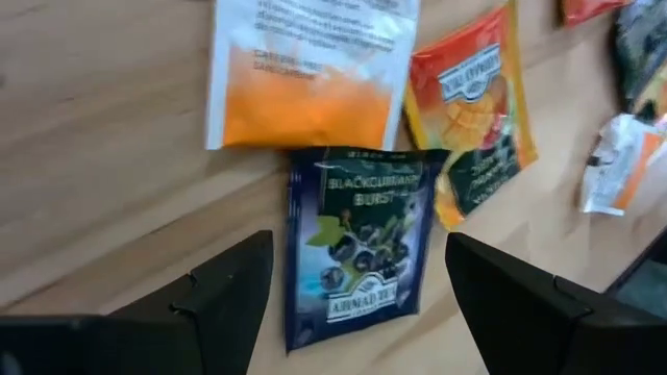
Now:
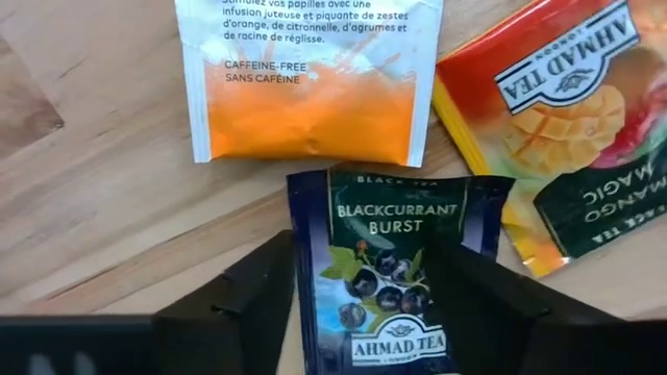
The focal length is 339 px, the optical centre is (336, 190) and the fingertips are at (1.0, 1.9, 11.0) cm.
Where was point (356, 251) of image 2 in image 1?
[341, 219]
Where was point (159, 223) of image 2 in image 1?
[149, 208]
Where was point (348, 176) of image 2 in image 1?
[342, 151]
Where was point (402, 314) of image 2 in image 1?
[369, 272]
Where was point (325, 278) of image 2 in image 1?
[311, 246]
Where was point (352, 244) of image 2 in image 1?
[338, 212]
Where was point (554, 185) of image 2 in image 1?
[460, 160]
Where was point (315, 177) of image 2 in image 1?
[315, 153]
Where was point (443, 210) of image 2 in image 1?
[409, 181]
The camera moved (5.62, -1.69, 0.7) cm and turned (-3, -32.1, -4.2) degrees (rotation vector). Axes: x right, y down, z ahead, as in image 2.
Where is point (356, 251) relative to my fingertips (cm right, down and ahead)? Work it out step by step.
Same point in image 1: (341, 219)
Lens distortion: small
Corrected for the turn = (341, 219) rotated by (3, 32.1, 4.2) degrees = (553, 213)
Shift in x = 553 - 356 = 197 px
Pixels from centre = 553 - 336 = 217 px
Depth = (focal length * move right - pixels from centre * move ahead) / shift = (339 * 5.62 - 217 * 0.7) / 197 = (1905.18 - 151.9) / 197 = 1753.28 / 197 = 8.9 cm
Right of the camera = (x - centre x) * depth / focal length = (356 - 336) * 8.9 / 339 = 0.5 cm
Down from the camera = (y - centre y) * depth / focal length = (251 - 190) * 8.9 / 339 = 1.6 cm
From the fingertips = (right, down, depth) - fingertips = (0.5, 1.6, 8.9) - (1.0, 1.9, 11.0) = (-0.5, -0.3, -2.1) cm
Between the fingers? yes
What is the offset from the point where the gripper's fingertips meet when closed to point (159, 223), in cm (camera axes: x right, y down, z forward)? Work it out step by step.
Same point in image 1: (149, 208)
Lens distortion: small
Corrected for the turn = (149, 208) rotated by (3, 32.1, 4.2) degrees = (355, 183)
Shift in x = 355 - 159 = 196 px
Pixels from centre = 355 - 336 = 19 px
Depth = (focal length * move right - pixels from centre * move ahead) / shift = (339 * 5.62 - 19 * 0.7) / 196 = (1905.18 - 13.3) / 196 = 1891.88 / 196 = 9.7 cm
Right of the camera = (x - centre x) * depth / focal length = (159 - 336) * 9.7 / 339 = -5.1 cm
Down from the camera = (y - centre y) * depth / focal length = (223 - 190) * 9.7 / 339 = 0.9 cm
From the fingertips = (right, down, depth) - fingertips = (-5.1, 0.9, 9.7) - (1.0, 1.9, 11.0) = (-6.1, -1.0, -1.3) cm
Between the fingers? no
